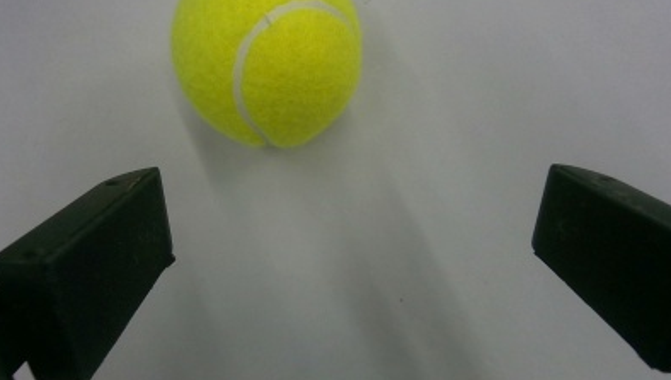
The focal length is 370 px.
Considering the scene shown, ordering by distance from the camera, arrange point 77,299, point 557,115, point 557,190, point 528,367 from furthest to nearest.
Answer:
point 557,115, point 528,367, point 557,190, point 77,299

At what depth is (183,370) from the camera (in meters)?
0.140

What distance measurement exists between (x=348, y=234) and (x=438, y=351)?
0.186ft

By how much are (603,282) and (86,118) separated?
192 mm

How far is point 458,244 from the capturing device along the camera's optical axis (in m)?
0.154

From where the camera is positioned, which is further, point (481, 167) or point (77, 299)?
point (481, 167)

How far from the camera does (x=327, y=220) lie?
0.154 m

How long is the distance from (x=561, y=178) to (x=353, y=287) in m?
0.090

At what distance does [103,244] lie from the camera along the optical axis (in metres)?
0.066

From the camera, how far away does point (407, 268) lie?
0.151m

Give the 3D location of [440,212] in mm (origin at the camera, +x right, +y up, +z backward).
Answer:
(44, -9, -157)

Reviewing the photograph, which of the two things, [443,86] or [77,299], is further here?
[443,86]

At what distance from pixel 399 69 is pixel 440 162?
4.8cm

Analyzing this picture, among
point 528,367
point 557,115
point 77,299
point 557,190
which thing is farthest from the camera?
point 557,115

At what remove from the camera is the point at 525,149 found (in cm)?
16.4

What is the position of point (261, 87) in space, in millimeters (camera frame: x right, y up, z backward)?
(-22, 30, -107)

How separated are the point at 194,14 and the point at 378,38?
94mm

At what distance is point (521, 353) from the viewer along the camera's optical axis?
14.5cm

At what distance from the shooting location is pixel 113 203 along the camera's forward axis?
7.0 cm

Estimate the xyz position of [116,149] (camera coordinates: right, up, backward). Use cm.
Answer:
(-9.6, 1.8, -15.8)

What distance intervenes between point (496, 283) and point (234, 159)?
12.0 cm

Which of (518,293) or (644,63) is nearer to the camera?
(518,293)

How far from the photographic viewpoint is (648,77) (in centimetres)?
17.4
